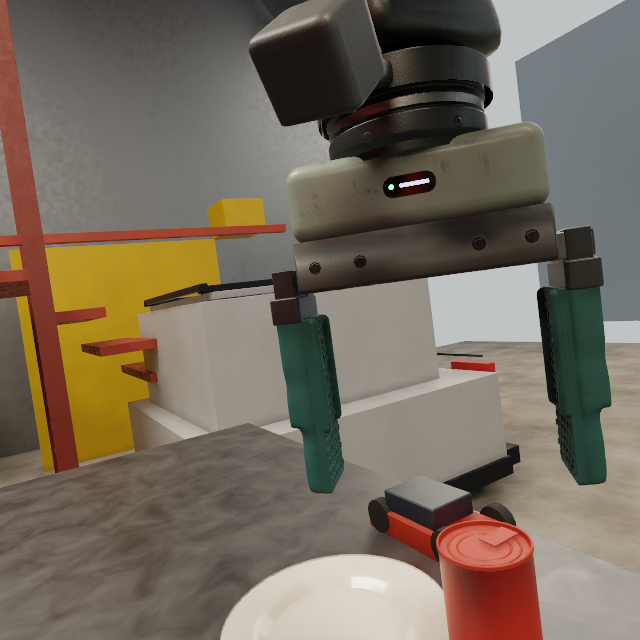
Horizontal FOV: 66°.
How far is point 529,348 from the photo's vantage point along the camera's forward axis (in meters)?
7.03

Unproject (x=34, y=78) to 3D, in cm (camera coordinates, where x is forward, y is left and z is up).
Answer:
(488.6, 281.6, 238.2)

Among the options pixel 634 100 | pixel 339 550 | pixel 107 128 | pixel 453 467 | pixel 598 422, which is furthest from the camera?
pixel 634 100

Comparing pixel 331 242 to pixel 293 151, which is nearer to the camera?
pixel 331 242

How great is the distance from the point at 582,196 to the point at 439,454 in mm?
8432

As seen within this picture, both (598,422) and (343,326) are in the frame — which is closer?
(598,422)

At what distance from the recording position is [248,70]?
19.900 ft

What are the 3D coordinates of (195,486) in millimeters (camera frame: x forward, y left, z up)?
(765, 192, -257)

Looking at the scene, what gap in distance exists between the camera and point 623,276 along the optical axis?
856.8 cm

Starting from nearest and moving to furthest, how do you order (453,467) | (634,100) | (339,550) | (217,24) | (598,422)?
(598,422)
(339,550)
(453,467)
(217,24)
(634,100)

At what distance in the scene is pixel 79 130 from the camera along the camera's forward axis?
200.00 inches

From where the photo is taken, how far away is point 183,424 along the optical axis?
7.344 feet

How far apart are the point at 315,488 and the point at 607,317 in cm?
1010.8

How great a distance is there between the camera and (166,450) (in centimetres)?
99.4

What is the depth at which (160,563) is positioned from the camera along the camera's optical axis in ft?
1.77

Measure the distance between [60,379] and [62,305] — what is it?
2238mm

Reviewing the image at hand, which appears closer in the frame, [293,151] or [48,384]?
[48,384]

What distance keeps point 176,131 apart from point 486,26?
6015 mm

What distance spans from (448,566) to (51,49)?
6.13 meters

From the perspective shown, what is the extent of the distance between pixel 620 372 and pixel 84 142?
19.187 ft

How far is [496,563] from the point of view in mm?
308

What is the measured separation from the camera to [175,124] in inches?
219.99

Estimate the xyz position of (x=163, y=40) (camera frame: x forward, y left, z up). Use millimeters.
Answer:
(5545, 1752, 3129)
